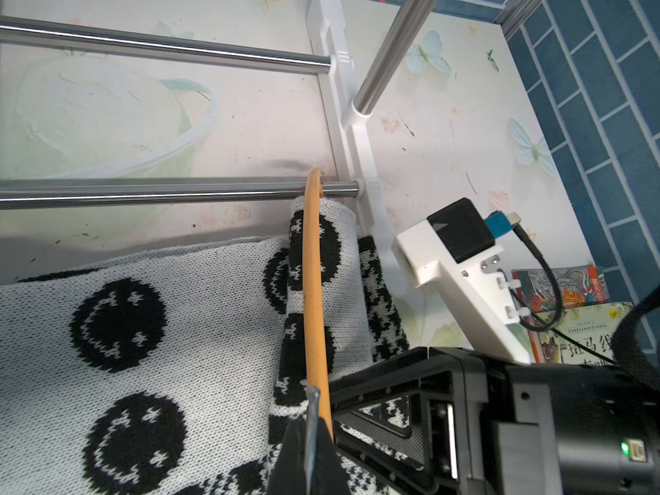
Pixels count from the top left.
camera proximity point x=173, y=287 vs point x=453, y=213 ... Point x=453, y=213.
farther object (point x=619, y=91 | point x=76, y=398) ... Point x=619, y=91.
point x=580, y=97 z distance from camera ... 20 inches.
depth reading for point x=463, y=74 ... 19 inches.
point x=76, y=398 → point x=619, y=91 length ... 29 inches.
